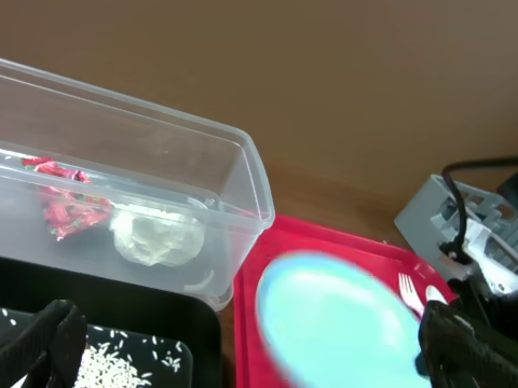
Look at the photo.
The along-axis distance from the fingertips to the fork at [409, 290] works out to 11 inches.
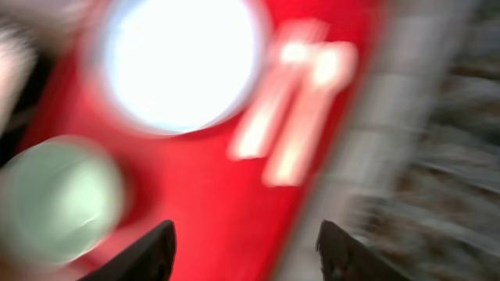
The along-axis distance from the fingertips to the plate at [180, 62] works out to 9 inches.
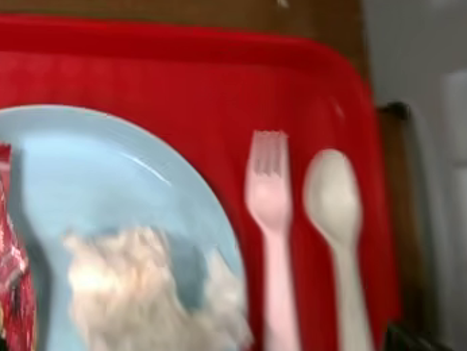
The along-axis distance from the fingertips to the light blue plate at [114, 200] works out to 5 inches.
